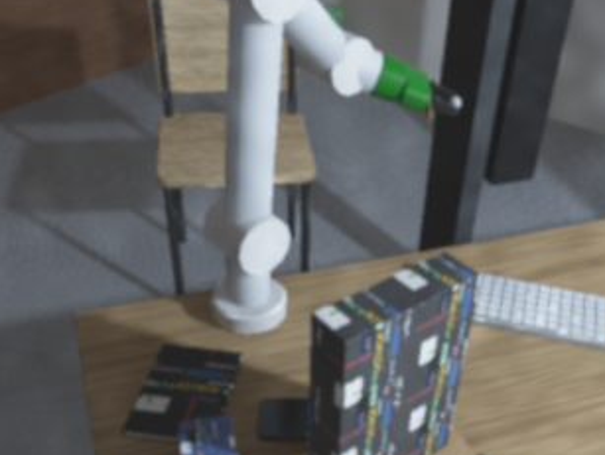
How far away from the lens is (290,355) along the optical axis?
1118mm

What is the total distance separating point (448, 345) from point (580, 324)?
42.3 centimetres

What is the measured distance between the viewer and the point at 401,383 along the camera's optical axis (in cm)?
81.3

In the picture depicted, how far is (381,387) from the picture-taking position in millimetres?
791

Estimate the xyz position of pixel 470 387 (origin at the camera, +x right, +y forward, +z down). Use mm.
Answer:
(244, 1062, 233)

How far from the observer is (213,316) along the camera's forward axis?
1.187m

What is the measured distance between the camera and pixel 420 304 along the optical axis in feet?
2.515

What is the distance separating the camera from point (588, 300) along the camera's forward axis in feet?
3.982

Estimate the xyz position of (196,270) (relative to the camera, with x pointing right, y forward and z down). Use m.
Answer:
(-0.351, 2.499, 0.149)

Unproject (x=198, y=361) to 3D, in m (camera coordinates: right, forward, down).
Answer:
(-0.153, 1.089, 0.197)

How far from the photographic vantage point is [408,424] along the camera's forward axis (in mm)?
869

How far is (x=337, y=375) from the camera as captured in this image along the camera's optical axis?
747mm

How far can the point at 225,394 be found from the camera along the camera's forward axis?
1.031m
